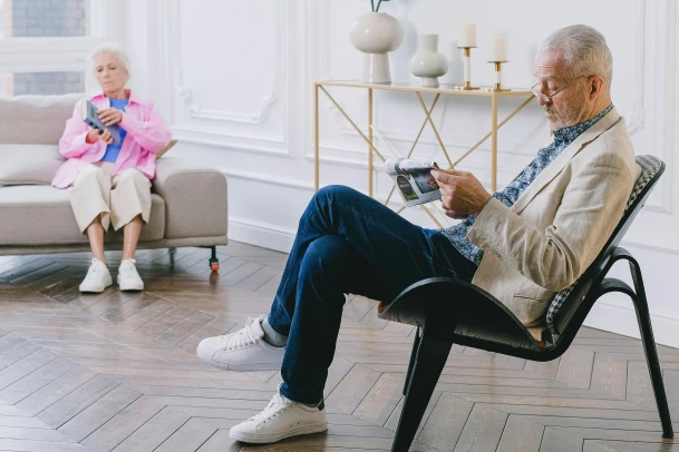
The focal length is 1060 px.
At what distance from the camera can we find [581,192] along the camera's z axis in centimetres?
256

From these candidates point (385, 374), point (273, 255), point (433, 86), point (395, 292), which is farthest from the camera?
point (273, 255)

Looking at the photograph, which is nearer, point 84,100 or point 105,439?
point 105,439

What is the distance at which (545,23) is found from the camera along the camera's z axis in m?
4.22

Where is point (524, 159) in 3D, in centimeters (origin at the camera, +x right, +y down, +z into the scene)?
(76, -27, 437)

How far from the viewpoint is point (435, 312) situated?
2.64 metres

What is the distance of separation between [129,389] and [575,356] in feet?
5.13

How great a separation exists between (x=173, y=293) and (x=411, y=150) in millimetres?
1245

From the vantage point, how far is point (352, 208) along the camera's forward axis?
283cm

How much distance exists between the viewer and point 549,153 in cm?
288

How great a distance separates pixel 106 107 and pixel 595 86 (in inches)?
115

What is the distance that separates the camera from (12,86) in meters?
6.34

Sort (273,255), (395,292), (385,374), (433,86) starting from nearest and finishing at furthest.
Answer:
1. (395,292)
2. (385,374)
3. (433,86)
4. (273,255)

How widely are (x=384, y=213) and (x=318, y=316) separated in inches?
13.0

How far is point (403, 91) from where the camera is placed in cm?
486

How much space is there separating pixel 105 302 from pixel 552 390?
6.57ft

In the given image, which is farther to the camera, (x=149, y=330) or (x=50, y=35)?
(x=50, y=35)

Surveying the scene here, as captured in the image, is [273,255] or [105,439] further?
[273,255]

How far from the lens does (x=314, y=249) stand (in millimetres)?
2815

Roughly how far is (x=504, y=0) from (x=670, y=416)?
1.96 meters

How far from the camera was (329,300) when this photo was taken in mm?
2804

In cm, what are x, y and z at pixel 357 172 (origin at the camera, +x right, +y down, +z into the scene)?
(9, -26, 513)

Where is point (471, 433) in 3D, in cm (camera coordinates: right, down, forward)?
(38, 60, 304)
